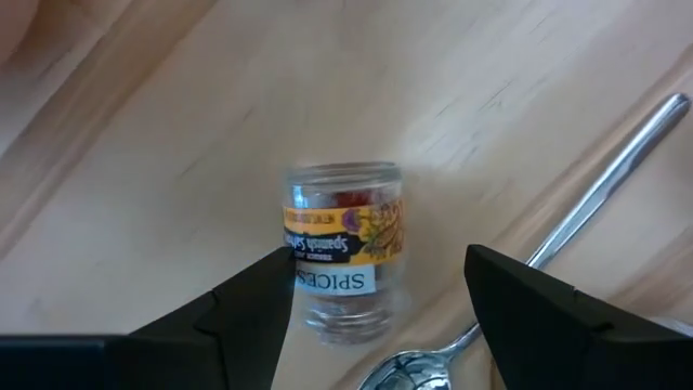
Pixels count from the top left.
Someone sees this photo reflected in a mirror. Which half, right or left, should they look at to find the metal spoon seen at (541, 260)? left
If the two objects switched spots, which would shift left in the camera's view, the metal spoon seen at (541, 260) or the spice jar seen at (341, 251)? the metal spoon
